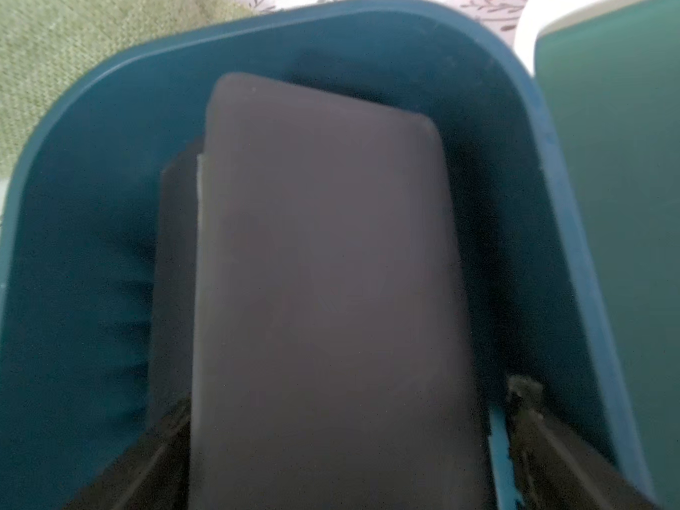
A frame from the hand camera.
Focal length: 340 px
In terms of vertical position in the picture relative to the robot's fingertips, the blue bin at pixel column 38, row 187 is further up.
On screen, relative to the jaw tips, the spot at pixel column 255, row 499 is lower.
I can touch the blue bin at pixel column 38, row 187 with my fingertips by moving 0.11 meters left, 0.05 meters up and 0.05 meters forward.
